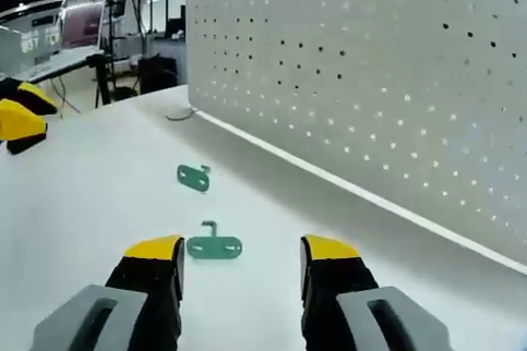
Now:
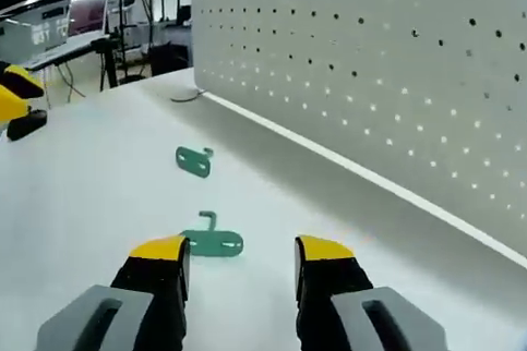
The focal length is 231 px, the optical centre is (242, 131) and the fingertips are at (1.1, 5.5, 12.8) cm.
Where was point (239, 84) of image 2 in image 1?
[231, 105]
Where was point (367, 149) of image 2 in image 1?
[360, 170]
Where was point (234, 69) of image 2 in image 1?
[226, 91]
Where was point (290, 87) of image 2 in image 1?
[280, 111]
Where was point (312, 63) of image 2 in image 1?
[303, 91]
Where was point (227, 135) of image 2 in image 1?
[222, 153]
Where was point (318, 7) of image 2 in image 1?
[309, 39]
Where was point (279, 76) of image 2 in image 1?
[270, 100]
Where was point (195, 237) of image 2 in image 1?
[200, 242]
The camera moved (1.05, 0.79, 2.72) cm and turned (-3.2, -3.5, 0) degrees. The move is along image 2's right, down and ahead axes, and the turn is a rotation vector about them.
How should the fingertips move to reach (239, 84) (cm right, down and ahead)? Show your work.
In image 1: (231, 105)
Lens distortion: small
Without the rotation = (231, 105) rotated by (3.2, 3.5, 0) degrees = (245, 92)
Disparity in y = 92 - 84 = 8 px, too small to triangulate
Depth: about 32.7 cm
Right of the camera = (x - centre x) * depth / focal length = (239 - 242) * 32.7 / 231 = -0.4 cm
Down from the camera = (y - centre y) * depth / focal length = (84 - 131) * 32.7 / 231 = -6.7 cm
Offset = (right, down, depth) - fingertips = (-0.4, -6.7, 32.7) - (1.1, 5.5, 12.8) = (-1.5, -12.2, 19.9) cm
If I closed now, would that point be between the fingertips? no
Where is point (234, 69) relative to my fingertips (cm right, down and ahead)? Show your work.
In image 1: (226, 91)
Lens distortion: small
Without the rotation = (226, 91) rotated by (3.2, 3.5, 0) degrees = (240, 78)
Disparity in y = 78 - 69 = 9 px, too small to triangulate
Depth: about 32.6 cm
Right of the camera: about -1.2 cm
Down from the camera: about -9.0 cm
Offset = (right, down, depth) - fingertips = (-1.2, -9.0, 32.6) - (1.1, 5.5, 12.8) = (-2.3, -14.5, 19.8) cm
If I closed now, would that point be between the fingertips? no
